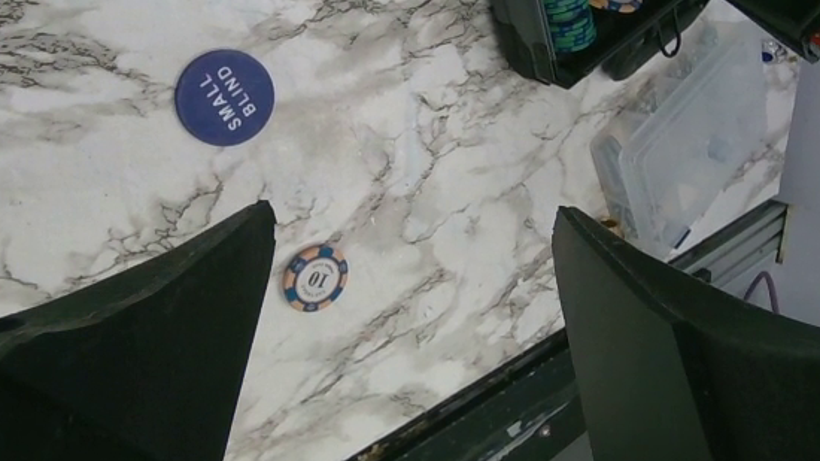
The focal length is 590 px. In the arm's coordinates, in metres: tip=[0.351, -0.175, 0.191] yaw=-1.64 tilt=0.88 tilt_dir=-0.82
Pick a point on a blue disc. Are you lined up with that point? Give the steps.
Blue disc: at (222, 88)
Where the gripper would land if lowered vertically: (197, 111)
Gap right in the image ~ 0.012 m
Gap up in the image ~ 0.010 m
Image right, in the arm's axes = (cos(yaw), sin(yaw)) = (cos(-1.64), sin(-1.64)) = (-0.069, -0.998)
Image up, in the arm's axes = (-sin(yaw), cos(yaw)) = (0.998, -0.069)
Move = gap right * image right + gap up * image up = 0.012 * (-0.069, -0.998) + 0.010 * (0.998, -0.069) = (0.009, -0.013) m
Goal = tip + move = (0.351, -0.175) + (0.009, -0.013) = (0.360, -0.188) m
Length of the move = sqrt(0.009**2 + (-0.013)**2) = 0.016 m
Lined up (within 0.02 m)? 0.016 < 0.02, so yes
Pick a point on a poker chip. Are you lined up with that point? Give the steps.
Poker chip: at (316, 273)
Where the gripper would land if lowered vertically: (197, 111)
Gap right in the image ~ 0.055 m
Gap up in the image ~ -0.104 m
Image right, in the arm's axes = (cos(yaw), sin(yaw)) = (cos(-1.64), sin(-1.64)) = (-0.069, -0.998)
Image up, in the arm's axes = (-sin(yaw), cos(yaw)) = (0.998, -0.069)
Move = gap right * image right + gap up * image up = 0.055 * (-0.069, -0.998) + (-0.104) * (0.998, -0.069) = (-0.108, -0.048) m
Goal = tip + move = (0.351, -0.175) + (-0.108, -0.048) = (0.243, -0.223) m
Length of the move = sqrt((-0.108)**2 + (-0.048)**2) = 0.118 m
Lined up (within 0.02 m)? 0.118 >= 0.02, so no
